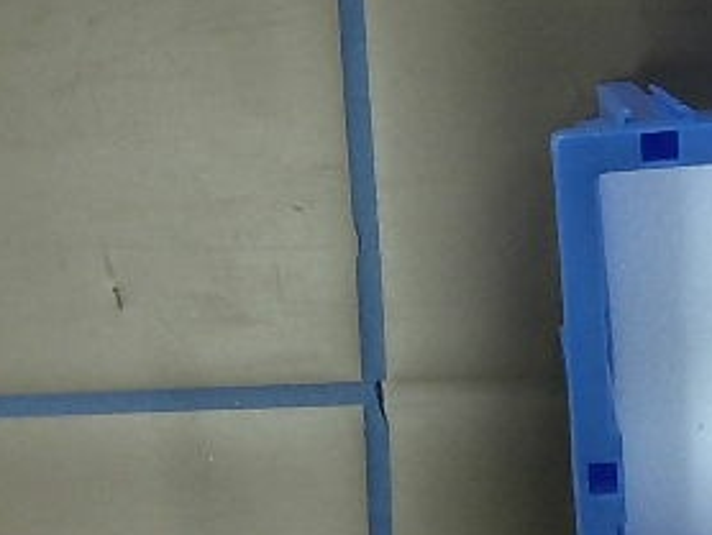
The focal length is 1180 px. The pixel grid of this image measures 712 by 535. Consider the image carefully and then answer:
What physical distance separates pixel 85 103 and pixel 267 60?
0.07 metres

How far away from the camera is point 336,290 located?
1.571ft

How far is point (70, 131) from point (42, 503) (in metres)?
0.16

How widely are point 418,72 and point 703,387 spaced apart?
16.2 centimetres

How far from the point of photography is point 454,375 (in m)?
0.48

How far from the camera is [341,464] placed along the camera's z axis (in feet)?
1.63

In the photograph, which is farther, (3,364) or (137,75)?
(3,364)

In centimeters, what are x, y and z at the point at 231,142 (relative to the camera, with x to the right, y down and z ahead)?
(-4.8, -4.9, 47.0)

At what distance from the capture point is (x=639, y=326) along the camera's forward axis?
0.44m

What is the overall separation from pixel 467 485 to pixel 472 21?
0.19 m

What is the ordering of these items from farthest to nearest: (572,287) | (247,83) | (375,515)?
(375,515)
(247,83)
(572,287)

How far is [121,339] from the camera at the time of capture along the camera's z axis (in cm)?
49.6

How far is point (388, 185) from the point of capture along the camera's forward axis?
466 mm

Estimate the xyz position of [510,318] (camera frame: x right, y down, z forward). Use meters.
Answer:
(0.062, 0.021, 0.472)

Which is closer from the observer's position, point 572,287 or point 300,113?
point 572,287

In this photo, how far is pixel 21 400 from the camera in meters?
0.51

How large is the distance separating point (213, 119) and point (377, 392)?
0.13m

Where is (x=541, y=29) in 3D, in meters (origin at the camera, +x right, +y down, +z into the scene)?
(0.070, -0.091, 0.442)

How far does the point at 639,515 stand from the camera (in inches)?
17.90

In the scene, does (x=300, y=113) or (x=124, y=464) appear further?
(x=124, y=464)

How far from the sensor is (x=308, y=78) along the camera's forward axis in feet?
1.51

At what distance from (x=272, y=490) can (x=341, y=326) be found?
0.253ft

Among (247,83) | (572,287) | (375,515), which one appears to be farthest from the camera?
(375,515)
